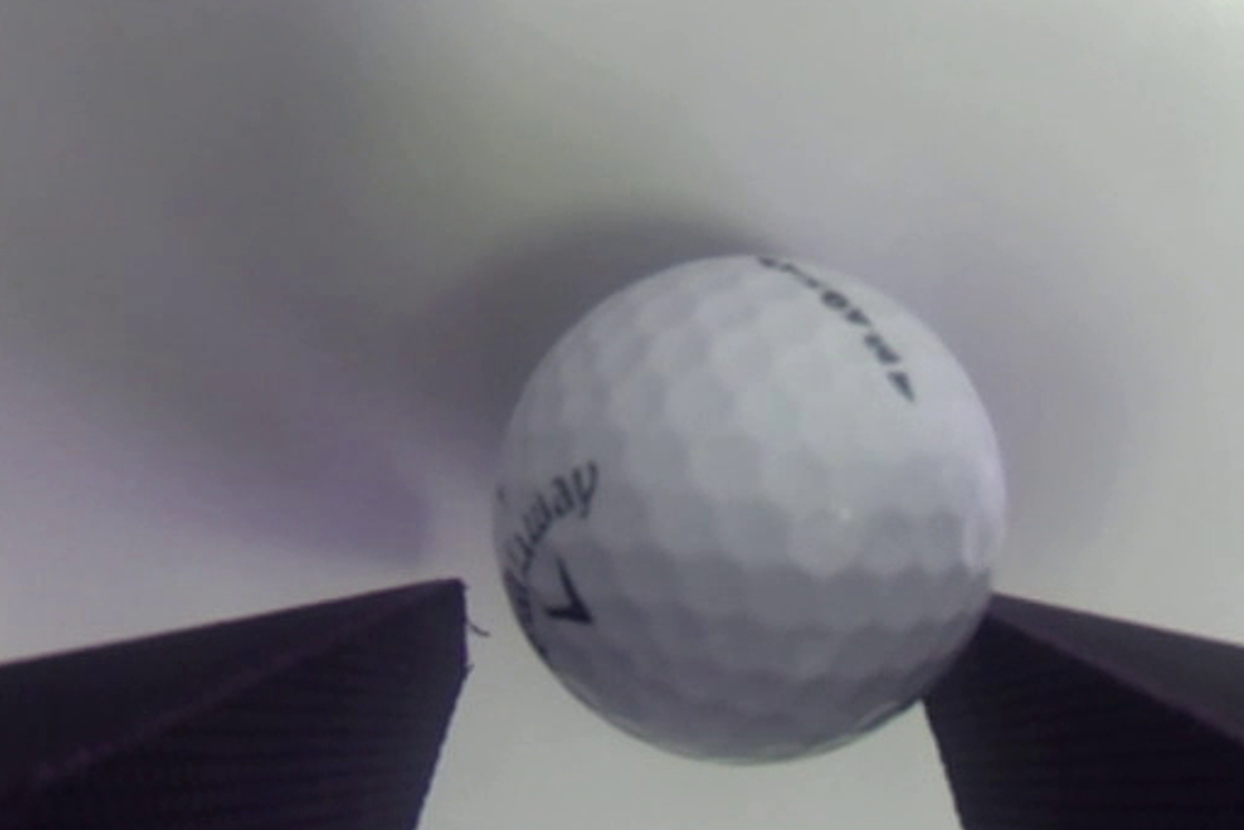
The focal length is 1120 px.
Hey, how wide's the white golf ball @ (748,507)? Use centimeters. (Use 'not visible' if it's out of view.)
4.8
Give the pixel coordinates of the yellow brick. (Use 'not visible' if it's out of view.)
not visible
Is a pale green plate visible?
No
